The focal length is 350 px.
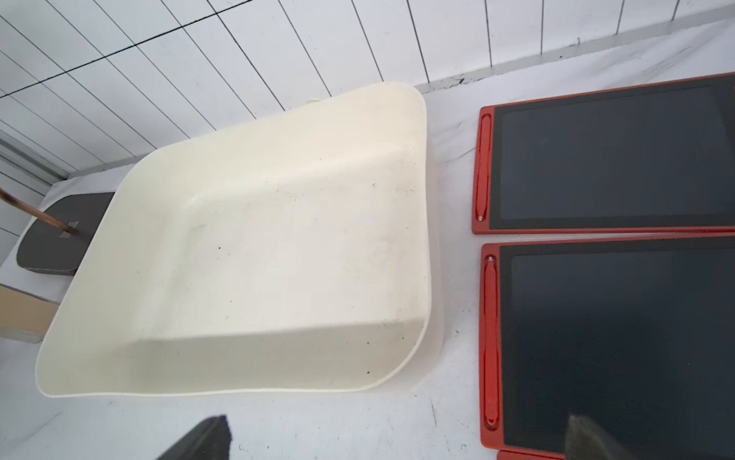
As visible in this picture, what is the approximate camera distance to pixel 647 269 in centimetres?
23.1

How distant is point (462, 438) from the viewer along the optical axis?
0.765 feet

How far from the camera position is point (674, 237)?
0.234 m

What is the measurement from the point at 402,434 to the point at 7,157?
2.651ft

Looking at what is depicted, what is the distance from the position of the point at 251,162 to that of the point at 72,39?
0.283 meters

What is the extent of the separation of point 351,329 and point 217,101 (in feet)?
1.290

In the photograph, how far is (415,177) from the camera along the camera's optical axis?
0.355 m

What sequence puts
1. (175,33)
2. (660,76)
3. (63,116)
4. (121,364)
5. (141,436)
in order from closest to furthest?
(660,76) < (141,436) < (121,364) < (175,33) < (63,116)

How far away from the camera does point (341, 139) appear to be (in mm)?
378

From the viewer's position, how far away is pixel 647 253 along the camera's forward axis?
0.775ft

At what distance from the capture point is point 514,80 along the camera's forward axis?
1.212 ft

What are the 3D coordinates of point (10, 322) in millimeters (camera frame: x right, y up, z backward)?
(-397, -97, -422)

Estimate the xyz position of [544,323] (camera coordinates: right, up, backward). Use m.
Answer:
(0.131, -0.064, -0.244)

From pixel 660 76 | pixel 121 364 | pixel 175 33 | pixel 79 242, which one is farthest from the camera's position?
pixel 79 242

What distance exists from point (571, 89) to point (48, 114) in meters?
0.753

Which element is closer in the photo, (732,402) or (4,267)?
(732,402)

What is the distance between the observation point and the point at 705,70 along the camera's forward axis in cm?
28.6

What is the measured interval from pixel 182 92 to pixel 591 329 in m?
0.565

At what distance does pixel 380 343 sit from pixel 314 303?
0.077 metres

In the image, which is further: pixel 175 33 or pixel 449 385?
pixel 175 33

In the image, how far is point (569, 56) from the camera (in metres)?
0.374

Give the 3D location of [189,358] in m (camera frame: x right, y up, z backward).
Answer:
(-0.172, -0.118, -0.355)
